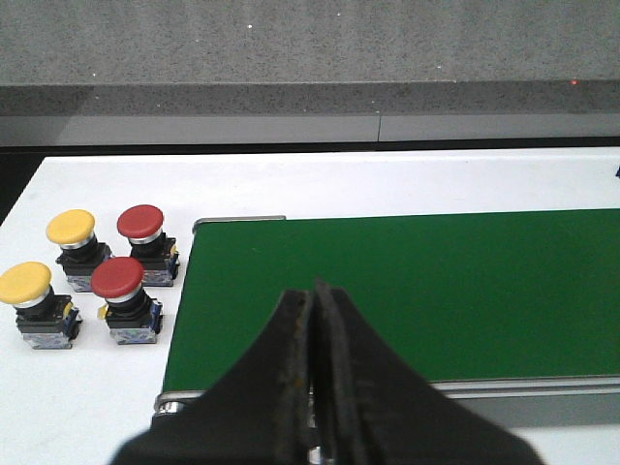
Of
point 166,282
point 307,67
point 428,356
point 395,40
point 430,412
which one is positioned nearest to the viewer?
point 430,412

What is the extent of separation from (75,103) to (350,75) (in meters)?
0.31

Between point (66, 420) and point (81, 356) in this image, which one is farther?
point (81, 356)

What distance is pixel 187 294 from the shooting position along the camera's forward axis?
35.0 cm

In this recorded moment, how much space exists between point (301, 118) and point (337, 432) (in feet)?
1.66

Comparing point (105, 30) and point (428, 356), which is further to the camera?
point (105, 30)

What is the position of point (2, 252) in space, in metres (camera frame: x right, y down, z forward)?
(-0.305, 0.041, 0.474)

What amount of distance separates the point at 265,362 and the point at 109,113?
1.778 ft

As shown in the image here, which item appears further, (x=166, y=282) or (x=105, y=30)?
(x=105, y=30)

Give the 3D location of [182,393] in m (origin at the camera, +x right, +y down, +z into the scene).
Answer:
(-0.079, 0.112, 0.294)

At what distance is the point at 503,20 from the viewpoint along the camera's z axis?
2.048 feet

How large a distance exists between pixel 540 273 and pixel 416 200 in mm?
182

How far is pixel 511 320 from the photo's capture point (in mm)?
326

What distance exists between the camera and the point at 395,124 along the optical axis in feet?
1.85

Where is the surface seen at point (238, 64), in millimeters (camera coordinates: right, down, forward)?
(-83, -169, 549)

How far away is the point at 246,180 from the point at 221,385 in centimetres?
48.3

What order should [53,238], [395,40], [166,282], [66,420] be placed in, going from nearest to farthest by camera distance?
[66,420] → [53,238] → [166,282] → [395,40]

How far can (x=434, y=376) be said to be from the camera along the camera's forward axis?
0.978 ft

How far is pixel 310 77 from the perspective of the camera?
20.65 inches

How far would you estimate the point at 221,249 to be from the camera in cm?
38.0

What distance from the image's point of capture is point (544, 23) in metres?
0.61

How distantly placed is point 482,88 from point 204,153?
33.5 cm

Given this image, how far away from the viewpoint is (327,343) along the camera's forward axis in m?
0.09
